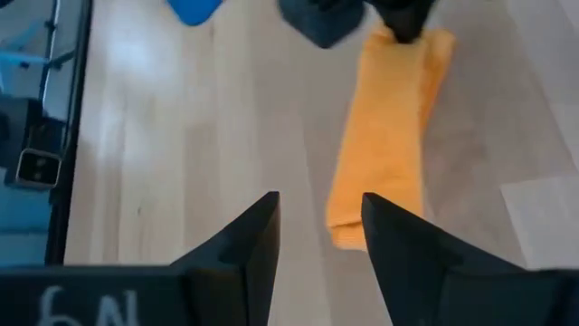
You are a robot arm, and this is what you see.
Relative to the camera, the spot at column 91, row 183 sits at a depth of 374 mm.
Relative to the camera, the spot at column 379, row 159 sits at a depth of 201 mm.
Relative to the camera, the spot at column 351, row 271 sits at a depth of 239 mm.
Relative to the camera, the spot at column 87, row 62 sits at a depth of 445 mm.
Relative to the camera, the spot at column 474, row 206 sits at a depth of 220 mm.
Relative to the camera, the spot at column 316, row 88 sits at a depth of 293 mm.
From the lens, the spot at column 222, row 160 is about 312 mm away.
